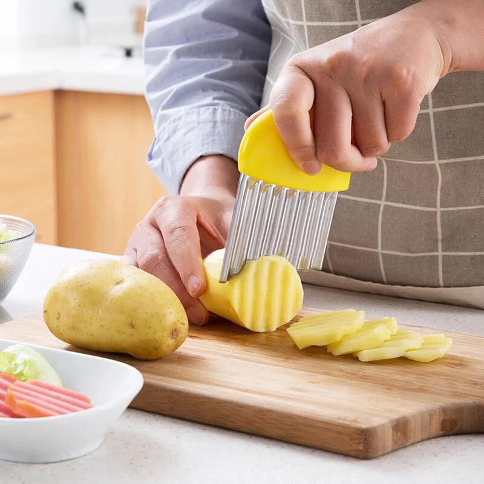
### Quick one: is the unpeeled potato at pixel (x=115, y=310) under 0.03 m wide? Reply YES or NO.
NO

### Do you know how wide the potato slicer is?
It measures about 0.072 m.

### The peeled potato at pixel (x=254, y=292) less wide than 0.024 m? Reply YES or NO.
NO

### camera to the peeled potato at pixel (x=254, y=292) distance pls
The depth is 0.960 m.

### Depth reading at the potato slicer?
The potato slicer sits about 0.938 m away.

